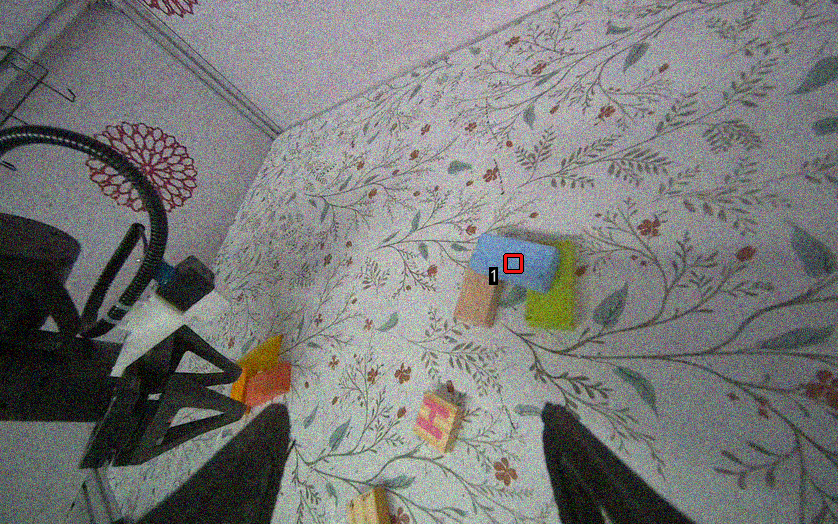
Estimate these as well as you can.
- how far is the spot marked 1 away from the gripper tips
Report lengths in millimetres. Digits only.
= 147
